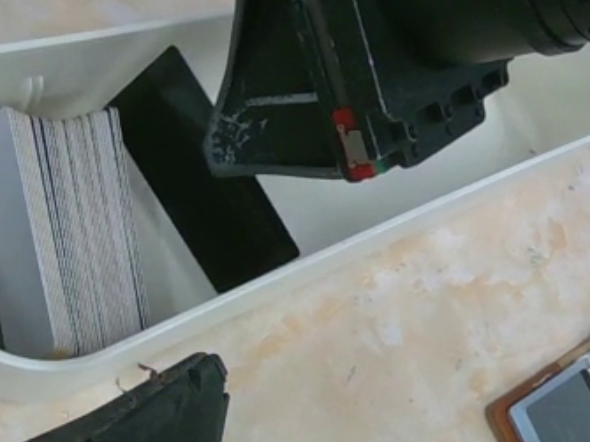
Estimate how far from the lens pixel (85, 266) is. Measure in inches. Leave out the unit.
Answer:
10.5
Is pixel (185, 69) less than 7 inches out from the lens? (yes/no)
Answer:
No
Camera-wise, pixel (587, 430) or pixel (132, 377), which is closer?
Answer:
pixel (132, 377)
What's farther from the viewpoint: pixel (351, 219) or pixel (258, 256)?
Answer:
pixel (351, 219)
From where this photo was taken, how far away is pixel (48, 106)? Measure in inches. Leave out the unit.
Answer:
11.8
